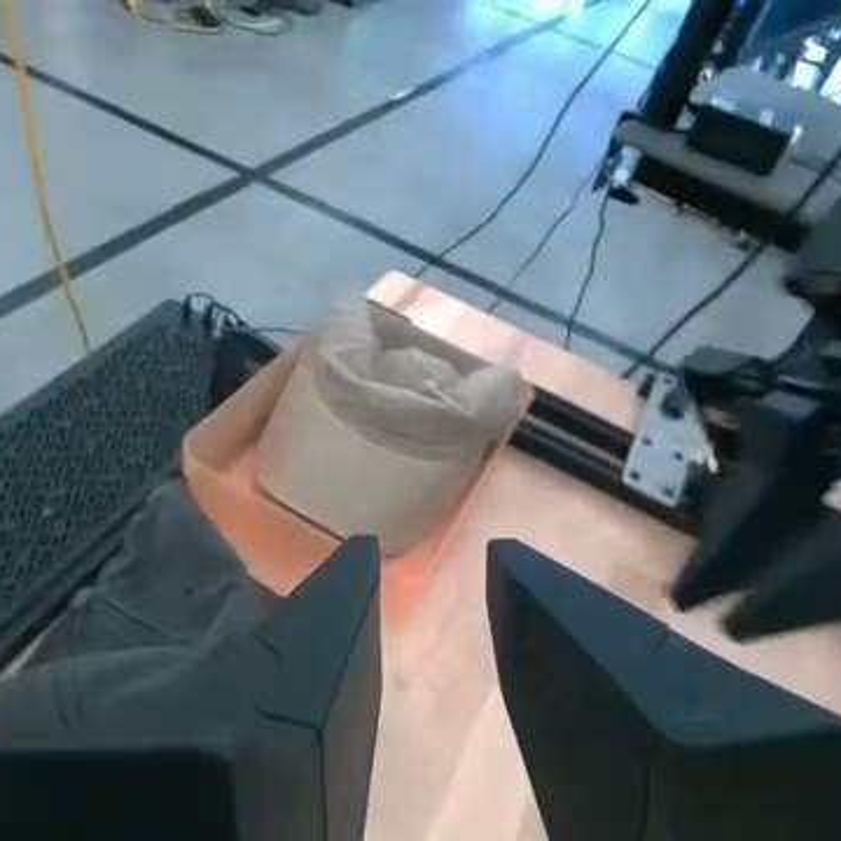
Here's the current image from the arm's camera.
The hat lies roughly 44.1 cm from the fingertips.
